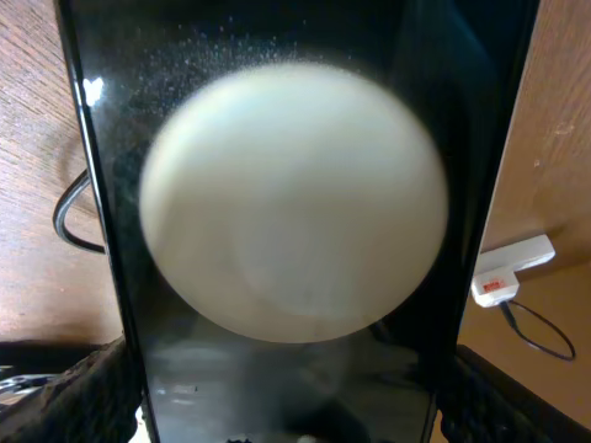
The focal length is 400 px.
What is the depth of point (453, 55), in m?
0.063
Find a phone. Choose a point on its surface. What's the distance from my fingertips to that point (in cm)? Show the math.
Where the fingertips would meet: at (294, 363), depth ≈ 9.5 cm
Phone: at (238, 388), depth ≈ 9.5 cm
Forward = object depth − fingertip depth = 9.5 − 9.5 = 0.0 cm
Right of the fingertips ≈ -1.3 cm
Down from the fingertips ≈ 0.6 cm
Straight-line distance = √(forward² + right² + down²) = √(0.0² + (-1.3)² + 0.6²) = 1.4 cm
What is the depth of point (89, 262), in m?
0.253
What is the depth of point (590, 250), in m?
0.667
